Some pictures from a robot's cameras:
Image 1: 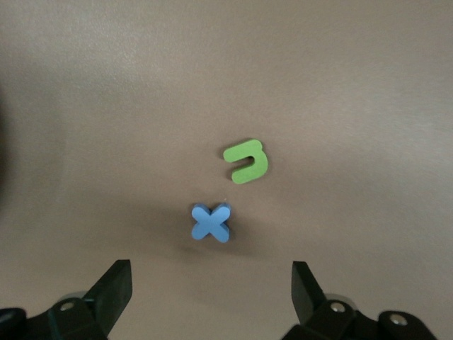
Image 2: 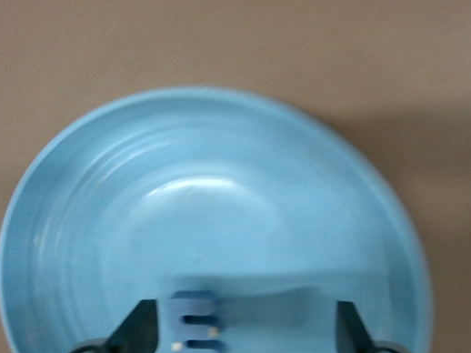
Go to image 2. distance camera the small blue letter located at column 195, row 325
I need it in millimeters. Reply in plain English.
Its depth is about 177 mm.

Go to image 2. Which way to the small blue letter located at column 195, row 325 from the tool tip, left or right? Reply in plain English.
I'm going with left.

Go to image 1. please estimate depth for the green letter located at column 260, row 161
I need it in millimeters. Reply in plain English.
Approximately 165 mm.

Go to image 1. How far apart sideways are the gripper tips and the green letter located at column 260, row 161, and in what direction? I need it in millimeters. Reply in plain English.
29 mm to the right, approximately.

